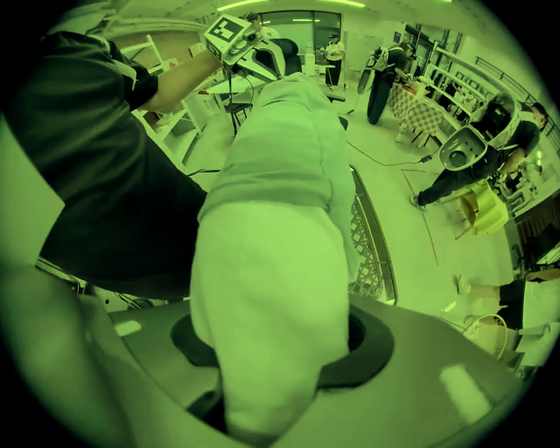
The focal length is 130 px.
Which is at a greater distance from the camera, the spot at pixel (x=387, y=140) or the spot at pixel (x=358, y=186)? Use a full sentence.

Checking the spot at pixel (x=387, y=140) against the spot at pixel (x=358, y=186), the farther from the camera turns out to be the spot at pixel (x=387, y=140).

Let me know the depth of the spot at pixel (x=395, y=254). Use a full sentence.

The depth at the spot at pixel (x=395, y=254) is 98.6 cm.

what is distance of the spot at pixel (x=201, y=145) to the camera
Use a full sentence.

The estimated depth of the spot at pixel (x=201, y=145) from the camera is 194.7 cm.

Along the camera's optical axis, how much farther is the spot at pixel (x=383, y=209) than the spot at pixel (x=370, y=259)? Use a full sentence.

In this image, the spot at pixel (x=383, y=209) is behind the spot at pixel (x=370, y=259) by roughly 74.5 cm.

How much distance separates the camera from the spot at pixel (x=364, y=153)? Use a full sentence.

By my estimate, the spot at pixel (x=364, y=153) is 146.7 cm from the camera.

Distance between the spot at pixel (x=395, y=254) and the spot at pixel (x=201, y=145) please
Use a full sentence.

As the crow flies, the spot at pixel (x=395, y=254) to the spot at pixel (x=201, y=145) is 315.0 cm.

